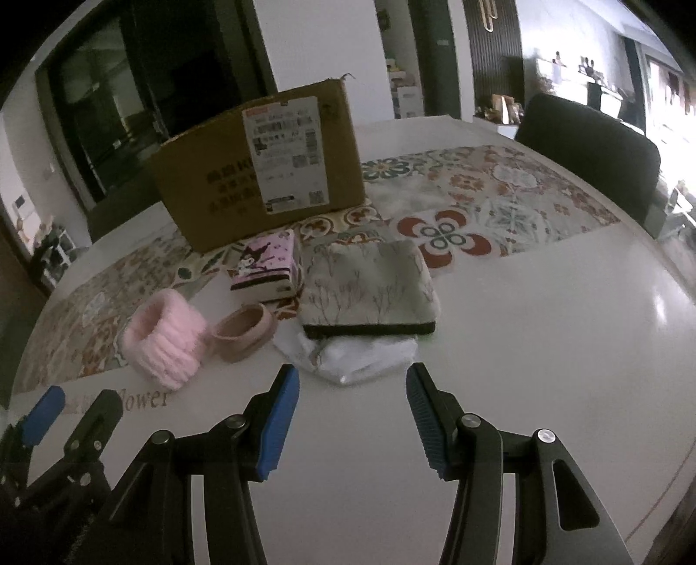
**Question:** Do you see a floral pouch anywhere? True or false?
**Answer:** True.

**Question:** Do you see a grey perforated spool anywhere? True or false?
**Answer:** False.

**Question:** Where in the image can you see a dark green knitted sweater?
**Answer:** I can't see the dark green knitted sweater here.

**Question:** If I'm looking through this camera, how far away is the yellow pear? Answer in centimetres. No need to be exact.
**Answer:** I can't answer that: there isn't a yellow pear in the photo.

